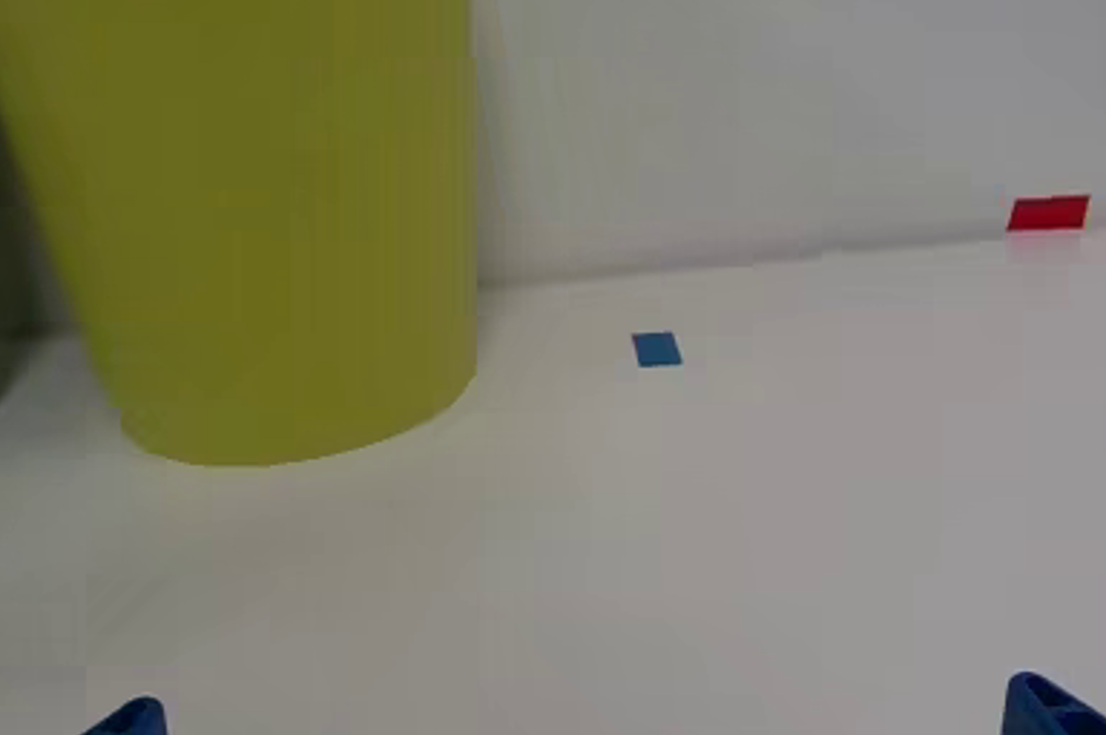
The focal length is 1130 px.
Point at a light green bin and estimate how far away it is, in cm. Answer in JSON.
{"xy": [222, 124], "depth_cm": 36.9}
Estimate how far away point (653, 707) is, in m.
0.299
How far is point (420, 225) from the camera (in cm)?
42.3
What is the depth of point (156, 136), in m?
0.369
